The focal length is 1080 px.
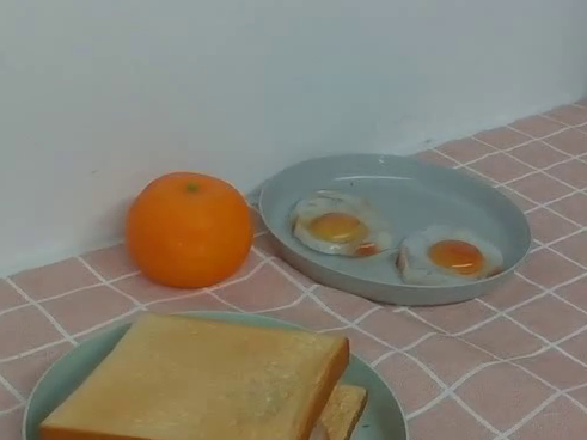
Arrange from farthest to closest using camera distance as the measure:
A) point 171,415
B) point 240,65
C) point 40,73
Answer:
point 240,65
point 40,73
point 171,415

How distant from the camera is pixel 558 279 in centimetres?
77.5

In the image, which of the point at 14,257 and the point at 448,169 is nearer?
the point at 14,257

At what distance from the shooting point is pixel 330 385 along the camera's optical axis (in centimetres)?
53.6

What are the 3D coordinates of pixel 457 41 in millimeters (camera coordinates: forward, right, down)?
(861, 129, -141)

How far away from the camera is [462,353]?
68.2cm

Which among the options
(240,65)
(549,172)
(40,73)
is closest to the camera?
(40,73)

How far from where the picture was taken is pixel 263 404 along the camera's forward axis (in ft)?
1.699

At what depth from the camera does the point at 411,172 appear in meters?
0.825

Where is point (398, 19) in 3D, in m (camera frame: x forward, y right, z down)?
(0.806, 0.078, -0.148)

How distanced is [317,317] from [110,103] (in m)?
0.187

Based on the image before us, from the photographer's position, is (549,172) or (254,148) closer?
(254,148)

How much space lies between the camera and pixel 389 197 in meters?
0.809

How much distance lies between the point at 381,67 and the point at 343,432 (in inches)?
14.04

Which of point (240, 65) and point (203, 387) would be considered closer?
point (203, 387)

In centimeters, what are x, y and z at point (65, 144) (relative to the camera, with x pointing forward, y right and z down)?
(66.8, -14.1, -4.7)

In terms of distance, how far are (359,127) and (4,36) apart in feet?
1.007

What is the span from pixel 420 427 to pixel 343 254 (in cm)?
16.3

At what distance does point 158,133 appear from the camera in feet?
2.329

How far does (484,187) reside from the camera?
798 mm

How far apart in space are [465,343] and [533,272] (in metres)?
0.119

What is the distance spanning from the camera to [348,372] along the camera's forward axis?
23.74 inches

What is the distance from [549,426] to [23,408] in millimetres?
297
